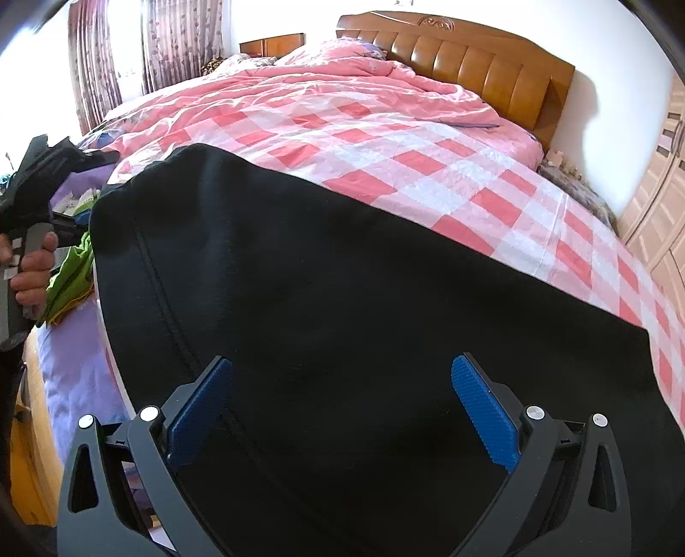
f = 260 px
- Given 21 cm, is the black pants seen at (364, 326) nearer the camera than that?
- Yes.
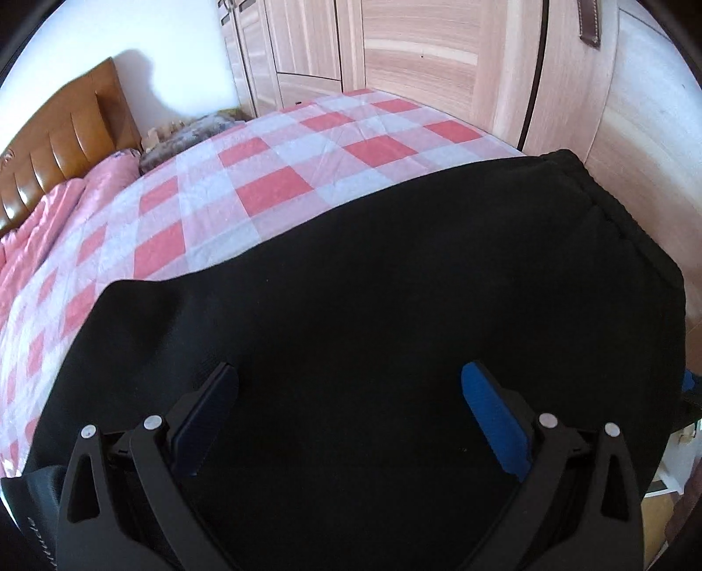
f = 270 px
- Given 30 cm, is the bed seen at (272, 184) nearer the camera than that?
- Yes.
